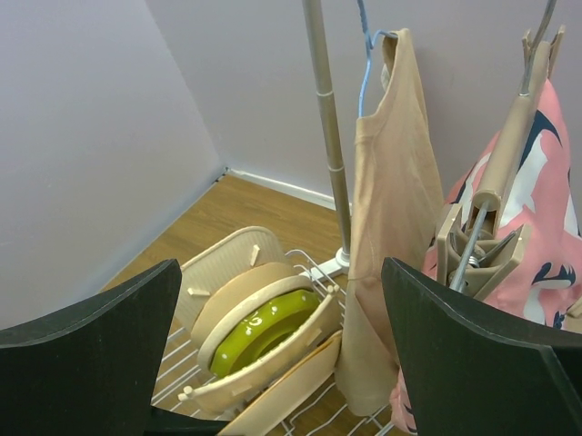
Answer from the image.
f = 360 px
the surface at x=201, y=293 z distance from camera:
53.9 cm
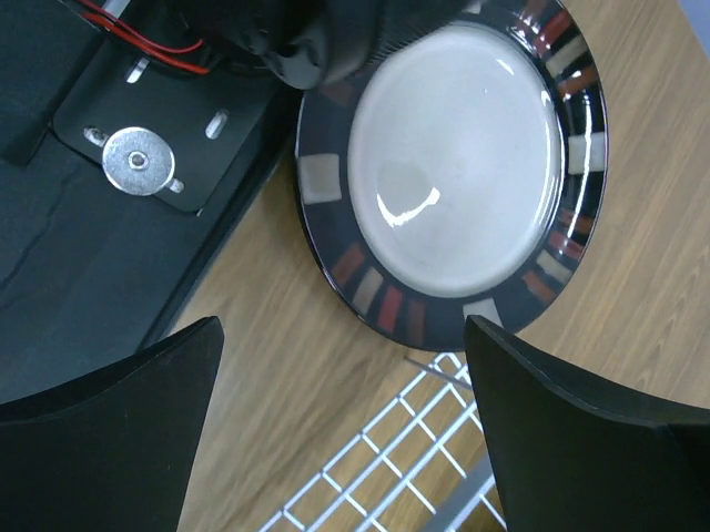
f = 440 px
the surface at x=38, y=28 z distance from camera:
17.4 cm
